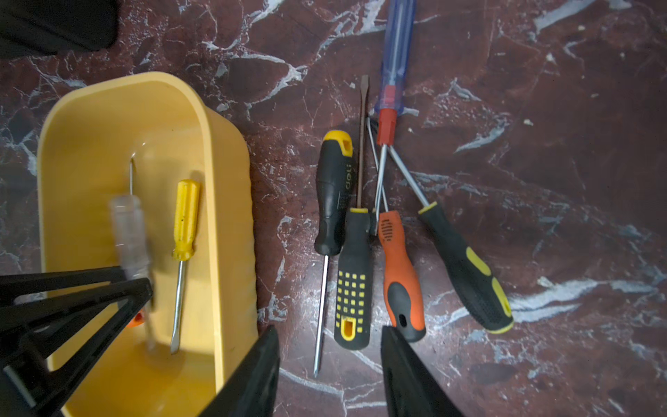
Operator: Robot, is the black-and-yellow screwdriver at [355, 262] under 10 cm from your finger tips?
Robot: Yep.
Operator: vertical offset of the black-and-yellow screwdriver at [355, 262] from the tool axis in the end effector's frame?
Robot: Down by 2.1 cm.
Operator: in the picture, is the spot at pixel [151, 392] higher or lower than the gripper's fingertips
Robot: Lower.
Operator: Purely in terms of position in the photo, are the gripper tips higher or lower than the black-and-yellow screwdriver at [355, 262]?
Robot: Lower.
